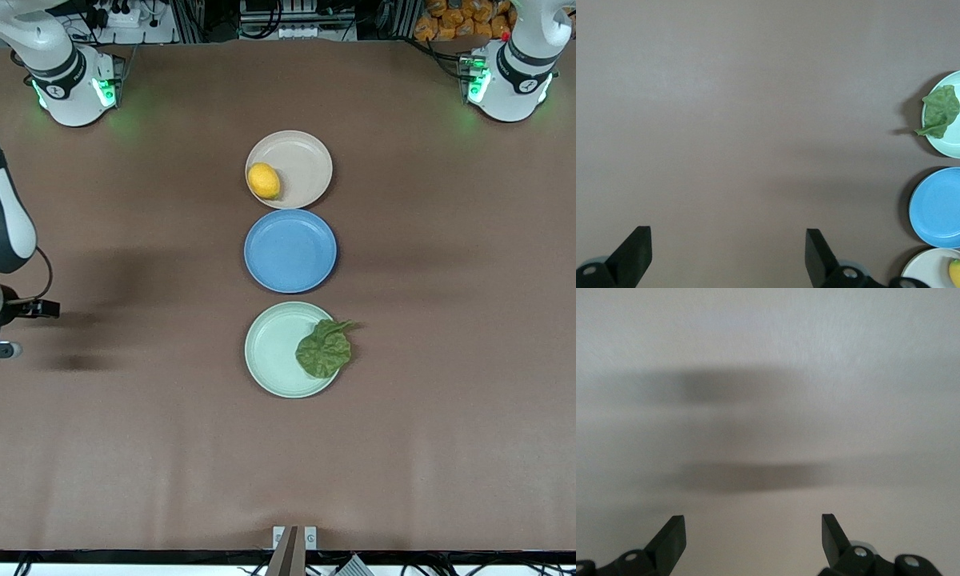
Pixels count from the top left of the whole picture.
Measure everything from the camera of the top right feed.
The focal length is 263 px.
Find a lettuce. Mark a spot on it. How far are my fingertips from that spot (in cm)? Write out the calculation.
Where the fingertips would meet: at (728, 241), depth ~ 16.4 cm
Lettuce: at (940, 111), depth ~ 56.7 cm
Forward = object depth - fingertip depth = 56.7 - 16.4 = 40.3 cm
Right of the fingertips ~ 43.4 cm
Down from the fingertips ~ -13.0 cm
Total distance = sqrt(forward**2 + right**2 + down**2) = sqrt(40.3**2 + 43.4**2 + (-13.0)**2) = 60.6 cm
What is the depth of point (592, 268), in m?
0.106
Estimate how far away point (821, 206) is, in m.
0.627
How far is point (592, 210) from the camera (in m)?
0.632
